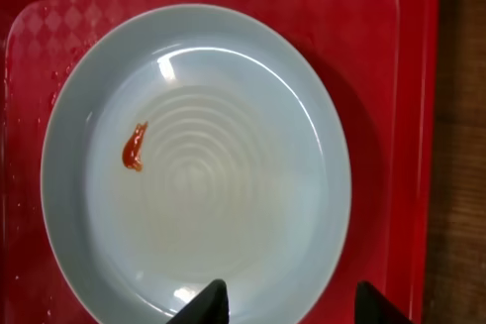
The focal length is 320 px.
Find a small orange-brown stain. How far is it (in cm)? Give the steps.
Pixel: (134, 148)
Opposite edges: (131, 169), (136, 125)
Apparent span = sqrt((136 - 131)^2 + (169 - 125)^2) = 44 px
Actual span: about 2.7 cm
Distance = focal length * actual span / apparent span = 320 * 2.7 / 44 = 19.6 cm
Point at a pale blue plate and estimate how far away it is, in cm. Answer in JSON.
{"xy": [195, 160], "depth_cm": 18.3}
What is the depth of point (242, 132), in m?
0.174
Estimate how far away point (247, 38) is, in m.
0.164
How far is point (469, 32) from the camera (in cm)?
14.4
